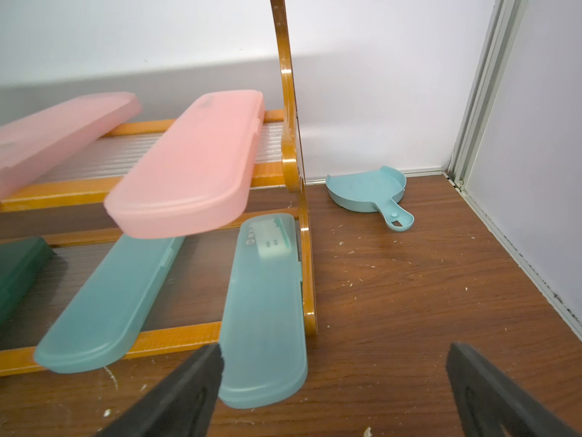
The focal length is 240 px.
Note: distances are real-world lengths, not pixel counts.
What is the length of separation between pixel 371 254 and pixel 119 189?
0.905 ft

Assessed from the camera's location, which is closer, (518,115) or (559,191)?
(559,191)

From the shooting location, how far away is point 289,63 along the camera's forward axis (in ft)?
0.798

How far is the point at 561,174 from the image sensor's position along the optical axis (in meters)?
0.277

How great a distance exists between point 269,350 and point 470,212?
0.361 meters

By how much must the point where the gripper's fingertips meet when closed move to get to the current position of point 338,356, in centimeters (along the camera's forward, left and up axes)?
(14.1, -3.5, -7.5)

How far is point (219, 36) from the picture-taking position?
38.8 cm

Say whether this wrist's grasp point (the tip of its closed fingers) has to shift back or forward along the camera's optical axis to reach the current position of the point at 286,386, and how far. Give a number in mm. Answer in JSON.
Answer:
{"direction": "forward", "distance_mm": 95}

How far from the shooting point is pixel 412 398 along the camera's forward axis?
0.649 feet

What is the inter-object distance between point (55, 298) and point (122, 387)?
0.562 feet

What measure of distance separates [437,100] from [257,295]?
438 mm

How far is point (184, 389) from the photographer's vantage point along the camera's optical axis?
8.3 cm

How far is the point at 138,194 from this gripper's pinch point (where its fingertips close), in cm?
13.4

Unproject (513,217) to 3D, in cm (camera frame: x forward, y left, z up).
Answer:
(35.7, -36.6, 0.2)

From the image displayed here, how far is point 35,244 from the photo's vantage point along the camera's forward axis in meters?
0.374

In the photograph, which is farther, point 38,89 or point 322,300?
point 38,89

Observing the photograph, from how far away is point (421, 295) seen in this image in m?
0.267

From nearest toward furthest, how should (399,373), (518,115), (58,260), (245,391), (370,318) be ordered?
(245,391) → (399,373) → (370,318) → (518,115) → (58,260)

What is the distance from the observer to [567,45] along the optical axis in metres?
0.261

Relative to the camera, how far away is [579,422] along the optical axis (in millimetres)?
163

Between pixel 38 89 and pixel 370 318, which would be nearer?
pixel 370 318

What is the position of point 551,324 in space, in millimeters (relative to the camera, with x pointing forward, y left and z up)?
(217, -268, -102)

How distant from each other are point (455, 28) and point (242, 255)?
1.503 feet

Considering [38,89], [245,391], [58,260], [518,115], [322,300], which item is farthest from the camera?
[38,89]

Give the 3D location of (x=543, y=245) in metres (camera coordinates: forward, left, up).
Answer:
(0.303, -0.360, -0.036)

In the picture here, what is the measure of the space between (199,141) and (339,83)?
29.9 cm

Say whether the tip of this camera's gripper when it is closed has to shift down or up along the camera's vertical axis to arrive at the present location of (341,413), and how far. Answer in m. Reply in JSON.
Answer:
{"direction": "down", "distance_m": 0.102}
